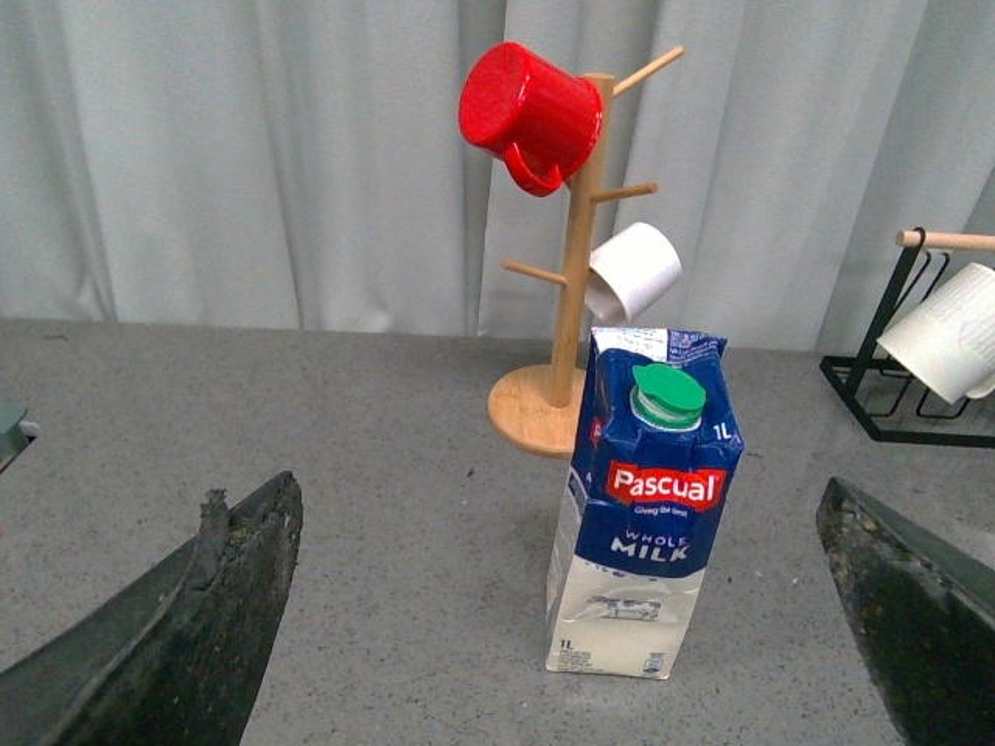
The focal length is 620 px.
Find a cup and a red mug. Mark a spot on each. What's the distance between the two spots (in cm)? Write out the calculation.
Cup: pixel (944, 341), depth ~ 51.5 cm
Red mug: pixel (534, 115), depth ~ 38.0 cm
Gap across the image ~ 37.4 cm
Depth gap = 51.5 - 38.0 = 13.5 cm
Straight-line distance = sqrt(gap across the image**2 + depth gap**2) = sqrt(37.4**2 + 13.5**2) = 39.8 cm
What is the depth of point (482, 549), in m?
0.448
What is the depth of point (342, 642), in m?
0.381
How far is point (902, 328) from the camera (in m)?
0.542
